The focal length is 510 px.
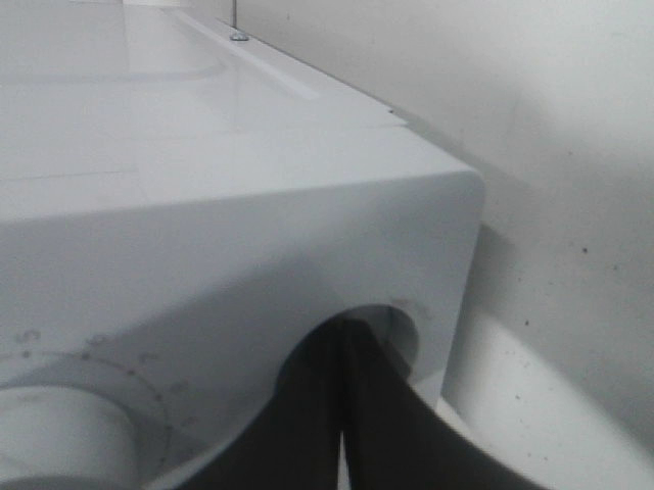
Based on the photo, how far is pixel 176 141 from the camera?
0.097 metres

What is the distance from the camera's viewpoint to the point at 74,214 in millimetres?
72

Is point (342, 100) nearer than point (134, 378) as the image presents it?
No

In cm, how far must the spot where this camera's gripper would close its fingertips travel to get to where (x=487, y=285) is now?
4.9

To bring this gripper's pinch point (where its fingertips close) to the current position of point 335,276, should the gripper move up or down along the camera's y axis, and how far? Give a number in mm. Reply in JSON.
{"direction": "up", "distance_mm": 22}

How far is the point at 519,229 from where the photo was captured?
0.126 meters

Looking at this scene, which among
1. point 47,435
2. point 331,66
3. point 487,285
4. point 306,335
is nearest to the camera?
point 47,435

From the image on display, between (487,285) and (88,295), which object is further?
(487,285)

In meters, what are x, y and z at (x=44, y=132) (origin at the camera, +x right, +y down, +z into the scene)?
(-0.050, -0.017, 0.092)

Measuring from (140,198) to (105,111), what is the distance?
0.038 meters

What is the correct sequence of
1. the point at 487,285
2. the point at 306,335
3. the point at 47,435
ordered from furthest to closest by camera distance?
the point at 487,285 > the point at 306,335 > the point at 47,435

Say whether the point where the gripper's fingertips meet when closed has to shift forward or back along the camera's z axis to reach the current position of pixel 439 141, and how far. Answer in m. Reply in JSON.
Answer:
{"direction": "forward", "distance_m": 0.029}

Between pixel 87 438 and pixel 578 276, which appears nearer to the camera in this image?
pixel 87 438

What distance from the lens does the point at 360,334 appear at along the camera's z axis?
0.108 metres

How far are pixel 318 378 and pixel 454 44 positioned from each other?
9.7 centimetres

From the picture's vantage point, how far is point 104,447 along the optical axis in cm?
7.8

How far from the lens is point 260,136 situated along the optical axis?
10.7 cm

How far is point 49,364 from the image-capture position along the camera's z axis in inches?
3.14

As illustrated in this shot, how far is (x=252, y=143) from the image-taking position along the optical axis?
10.2cm

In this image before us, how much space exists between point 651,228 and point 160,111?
10.0 cm

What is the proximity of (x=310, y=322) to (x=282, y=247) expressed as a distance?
19 millimetres

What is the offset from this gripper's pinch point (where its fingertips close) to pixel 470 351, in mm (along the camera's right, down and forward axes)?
(41, 5, 28)

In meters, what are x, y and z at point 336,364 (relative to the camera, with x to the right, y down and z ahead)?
(0.002, 0.027, 0.102)

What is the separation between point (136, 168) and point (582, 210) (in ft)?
0.294

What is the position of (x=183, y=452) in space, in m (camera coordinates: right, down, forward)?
(-0.028, 0.044, 0.100)

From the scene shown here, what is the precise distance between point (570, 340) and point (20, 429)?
0.108m

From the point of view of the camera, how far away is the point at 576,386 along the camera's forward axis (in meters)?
0.117
